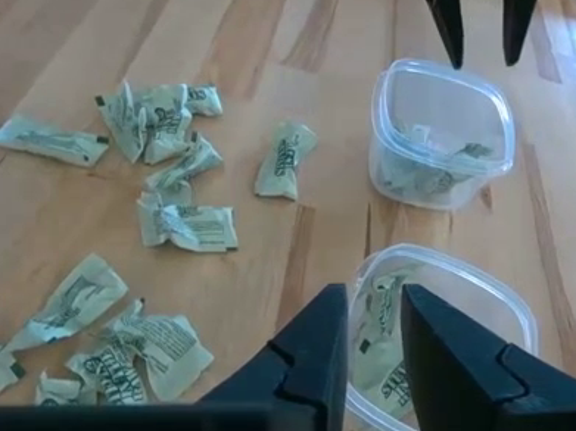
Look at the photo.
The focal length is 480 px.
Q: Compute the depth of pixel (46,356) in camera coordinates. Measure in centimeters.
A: about 22.0 cm
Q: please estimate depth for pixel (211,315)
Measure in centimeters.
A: about 24.4 cm
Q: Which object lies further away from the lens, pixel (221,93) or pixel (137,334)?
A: pixel (221,93)
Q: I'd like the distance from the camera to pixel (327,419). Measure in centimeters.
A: about 6.6 cm
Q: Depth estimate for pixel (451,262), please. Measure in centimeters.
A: about 21.9 cm
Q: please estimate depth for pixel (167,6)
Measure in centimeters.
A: about 38.6 cm
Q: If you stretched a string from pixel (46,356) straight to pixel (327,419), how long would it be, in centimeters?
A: about 19.2 cm
